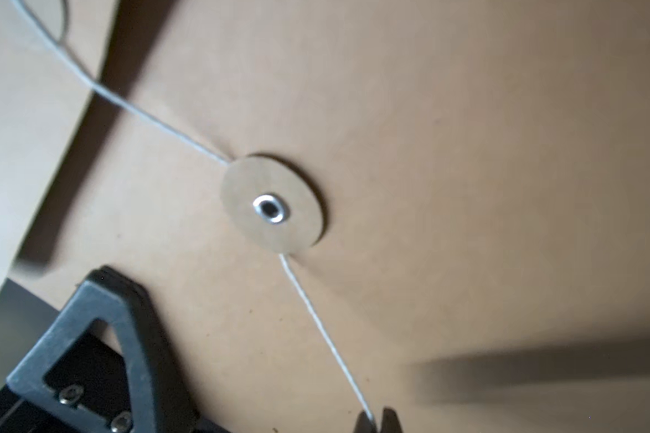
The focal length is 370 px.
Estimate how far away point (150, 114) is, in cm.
7.2
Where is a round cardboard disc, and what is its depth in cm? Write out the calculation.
Pixel: (269, 201)
Edges: (230, 165), (312, 243)
Span in pixels = √((312 − 230)² + (243 − 165)²) = 113 px
Actual span ≈ 2.2 cm
Distance = focal length × actual span ÷ span in pixels = 370 × 2.2 ÷ 113 = 7.2 cm
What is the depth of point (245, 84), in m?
0.063
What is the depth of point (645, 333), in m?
0.074
